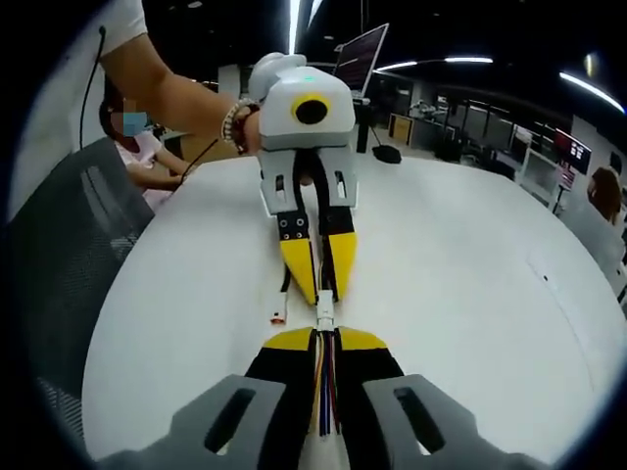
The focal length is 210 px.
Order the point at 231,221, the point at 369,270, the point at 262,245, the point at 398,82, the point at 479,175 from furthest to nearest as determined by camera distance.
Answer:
1. the point at 398,82
2. the point at 479,175
3. the point at 231,221
4. the point at 262,245
5. the point at 369,270

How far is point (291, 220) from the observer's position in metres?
0.150

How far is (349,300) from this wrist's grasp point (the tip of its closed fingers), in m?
0.040

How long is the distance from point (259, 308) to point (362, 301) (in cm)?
8.6

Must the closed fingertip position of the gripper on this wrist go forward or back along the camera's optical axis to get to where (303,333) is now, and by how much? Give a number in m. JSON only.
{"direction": "back", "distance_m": 0.027}

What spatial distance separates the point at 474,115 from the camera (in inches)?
122.94

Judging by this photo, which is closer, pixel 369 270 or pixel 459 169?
pixel 369 270

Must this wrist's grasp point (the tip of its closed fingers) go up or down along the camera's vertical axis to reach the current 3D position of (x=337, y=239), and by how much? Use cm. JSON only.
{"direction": "up", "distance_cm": 5.4}

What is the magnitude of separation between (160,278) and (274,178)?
0.160m

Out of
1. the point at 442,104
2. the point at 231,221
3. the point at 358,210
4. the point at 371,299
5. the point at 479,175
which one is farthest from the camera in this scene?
the point at 442,104

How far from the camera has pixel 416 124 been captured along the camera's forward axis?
3758 mm

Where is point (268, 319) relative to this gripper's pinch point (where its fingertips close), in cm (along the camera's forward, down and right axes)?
(2.0, 0.8, -5.1)

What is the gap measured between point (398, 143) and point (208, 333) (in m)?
5.001

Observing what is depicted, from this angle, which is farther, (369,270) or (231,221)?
(231,221)

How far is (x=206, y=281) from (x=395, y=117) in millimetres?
5259

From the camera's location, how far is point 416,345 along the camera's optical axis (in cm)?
13.1

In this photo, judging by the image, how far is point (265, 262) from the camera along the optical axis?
196 mm

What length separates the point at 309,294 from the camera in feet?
0.464

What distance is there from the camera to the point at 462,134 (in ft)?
11.434

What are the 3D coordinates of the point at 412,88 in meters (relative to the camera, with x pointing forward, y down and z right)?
(3.928, -3.869, 2.386)

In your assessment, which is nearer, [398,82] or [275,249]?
[275,249]

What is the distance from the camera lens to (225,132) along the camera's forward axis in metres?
0.202

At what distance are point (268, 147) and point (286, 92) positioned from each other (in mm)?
54

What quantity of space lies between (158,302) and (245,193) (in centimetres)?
21.8

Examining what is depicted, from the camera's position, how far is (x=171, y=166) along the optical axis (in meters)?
0.715

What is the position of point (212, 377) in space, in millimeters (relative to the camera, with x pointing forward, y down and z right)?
(104, 97, -75)

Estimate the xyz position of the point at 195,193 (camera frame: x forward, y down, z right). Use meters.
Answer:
(0.319, -0.080, -0.227)
